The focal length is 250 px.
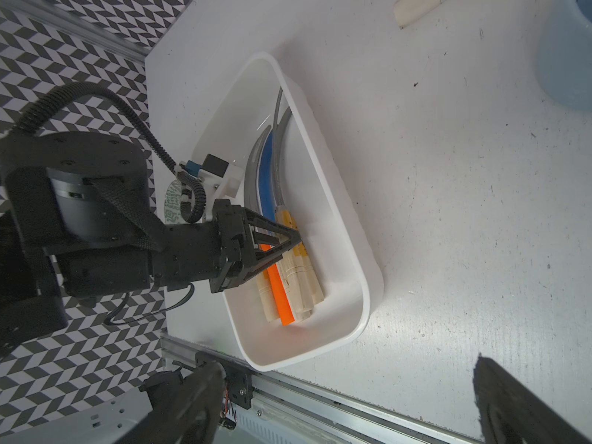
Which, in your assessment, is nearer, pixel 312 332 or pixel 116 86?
pixel 312 332

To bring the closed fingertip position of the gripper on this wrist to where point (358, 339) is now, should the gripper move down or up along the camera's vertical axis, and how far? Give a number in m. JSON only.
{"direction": "down", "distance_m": 0.087}

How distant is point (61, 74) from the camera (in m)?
0.659

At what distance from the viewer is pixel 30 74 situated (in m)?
0.626

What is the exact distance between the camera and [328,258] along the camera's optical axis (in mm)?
329

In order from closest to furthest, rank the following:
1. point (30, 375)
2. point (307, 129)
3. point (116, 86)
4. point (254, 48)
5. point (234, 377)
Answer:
1. point (307, 129)
2. point (254, 48)
3. point (234, 377)
4. point (30, 375)
5. point (116, 86)

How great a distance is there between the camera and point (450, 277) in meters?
0.233

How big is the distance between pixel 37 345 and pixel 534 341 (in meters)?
0.863

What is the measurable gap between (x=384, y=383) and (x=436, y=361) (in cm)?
7.2

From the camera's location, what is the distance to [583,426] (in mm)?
170

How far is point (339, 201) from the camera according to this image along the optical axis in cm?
26.0

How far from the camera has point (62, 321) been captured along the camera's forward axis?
20.1 centimetres

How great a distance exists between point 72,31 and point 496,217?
93.0 centimetres

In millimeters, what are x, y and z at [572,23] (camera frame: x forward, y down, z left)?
(122, -102, -152)

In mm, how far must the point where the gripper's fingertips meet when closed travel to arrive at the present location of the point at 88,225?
189

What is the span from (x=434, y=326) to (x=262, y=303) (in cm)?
25.0

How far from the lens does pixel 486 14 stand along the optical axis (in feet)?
0.685

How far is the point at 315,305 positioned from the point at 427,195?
0.200m

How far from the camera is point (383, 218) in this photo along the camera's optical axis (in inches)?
10.89

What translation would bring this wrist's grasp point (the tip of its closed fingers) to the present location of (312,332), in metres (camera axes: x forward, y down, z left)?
(0.230, 0.082, -0.007)

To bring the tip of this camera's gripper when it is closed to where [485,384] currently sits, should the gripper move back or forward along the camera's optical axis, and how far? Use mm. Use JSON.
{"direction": "back", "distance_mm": 19}

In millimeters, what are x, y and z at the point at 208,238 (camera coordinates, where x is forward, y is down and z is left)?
(260, 16, 84)

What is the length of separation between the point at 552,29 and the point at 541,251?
152 millimetres

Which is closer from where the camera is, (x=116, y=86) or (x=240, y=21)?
(x=240, y=21)

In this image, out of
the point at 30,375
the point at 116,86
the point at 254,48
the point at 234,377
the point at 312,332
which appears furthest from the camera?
the point at 116,86

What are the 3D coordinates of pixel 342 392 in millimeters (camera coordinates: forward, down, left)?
(323, 215, -64)

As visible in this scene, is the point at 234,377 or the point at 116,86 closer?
the point at 234,377
